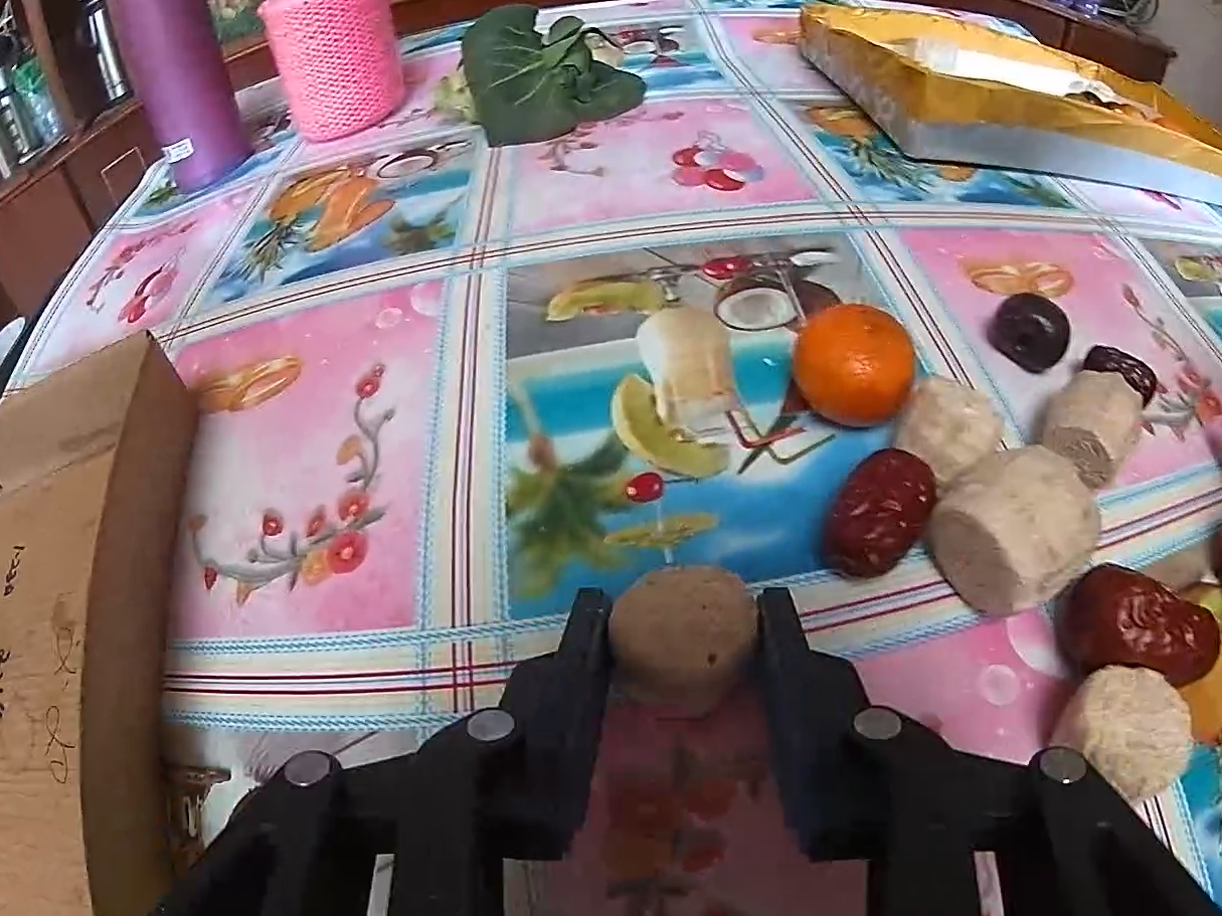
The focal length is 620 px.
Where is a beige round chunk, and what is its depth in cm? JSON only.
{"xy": [685, 640], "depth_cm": 10.6}
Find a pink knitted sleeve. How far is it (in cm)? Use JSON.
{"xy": [331, 24], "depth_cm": 24.9}
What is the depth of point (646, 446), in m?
0.160
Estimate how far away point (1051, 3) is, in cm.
95.9
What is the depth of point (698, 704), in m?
0.111
